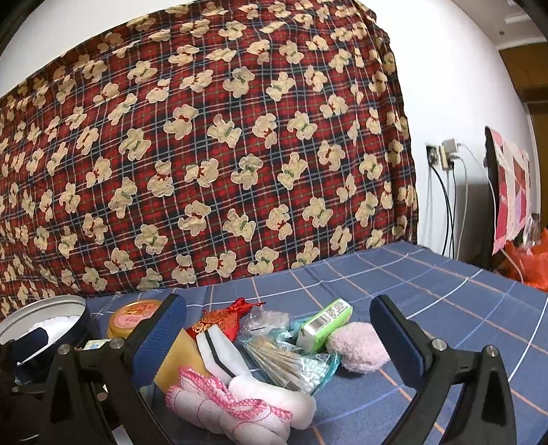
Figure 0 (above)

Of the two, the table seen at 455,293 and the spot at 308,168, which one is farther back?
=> the spot at 308,168
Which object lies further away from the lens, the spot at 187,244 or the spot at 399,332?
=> the spot at 187,244
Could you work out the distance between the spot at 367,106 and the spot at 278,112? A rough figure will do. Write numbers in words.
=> twenty-seven centimetres
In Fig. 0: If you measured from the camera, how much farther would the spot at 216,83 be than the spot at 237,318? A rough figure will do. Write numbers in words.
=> eleven centimetres
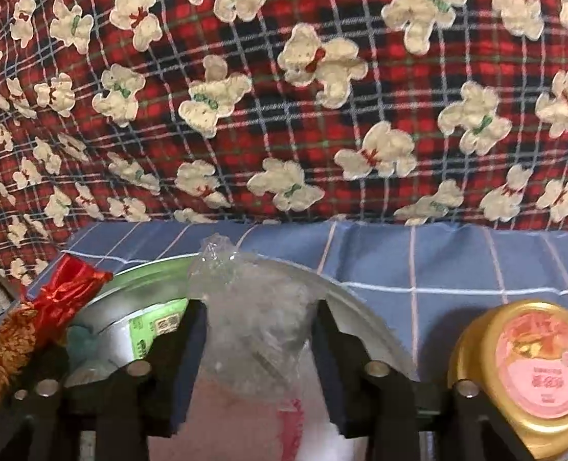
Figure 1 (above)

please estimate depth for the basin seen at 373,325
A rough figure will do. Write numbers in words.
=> sixteen centimetres
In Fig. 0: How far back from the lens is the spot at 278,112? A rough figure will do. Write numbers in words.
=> forty-six centimetres
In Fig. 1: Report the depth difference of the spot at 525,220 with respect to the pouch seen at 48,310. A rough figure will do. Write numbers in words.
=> sixteen centimetres
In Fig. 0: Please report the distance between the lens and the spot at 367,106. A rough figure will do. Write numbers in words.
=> fifty-two centimetres
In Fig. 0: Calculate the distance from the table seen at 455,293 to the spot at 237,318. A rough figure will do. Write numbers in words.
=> thirty-six centimetres
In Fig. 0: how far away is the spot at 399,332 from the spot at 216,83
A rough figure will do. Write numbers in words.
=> fifty-one centimetres
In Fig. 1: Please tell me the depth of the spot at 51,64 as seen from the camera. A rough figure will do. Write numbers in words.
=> twenty-six centimetres
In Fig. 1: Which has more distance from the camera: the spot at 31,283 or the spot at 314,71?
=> the spot at 31,283
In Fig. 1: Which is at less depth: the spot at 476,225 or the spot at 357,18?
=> the spot at 357,18
